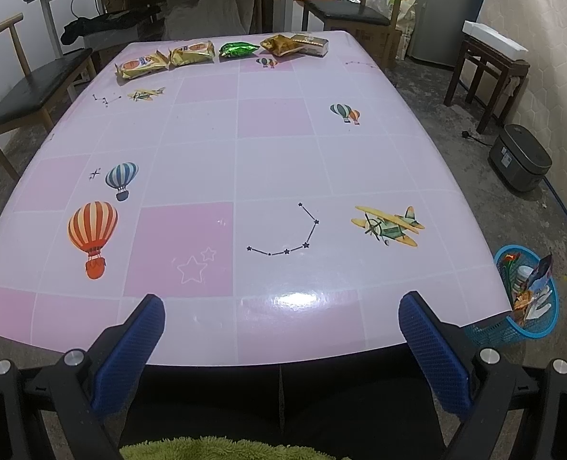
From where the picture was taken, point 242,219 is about 26.5 cm away.
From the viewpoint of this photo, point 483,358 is 6.4 cm away.
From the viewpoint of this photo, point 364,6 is 117.7 cm away.
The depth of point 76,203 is 26.8 cm.
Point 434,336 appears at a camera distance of 8.3 cm.
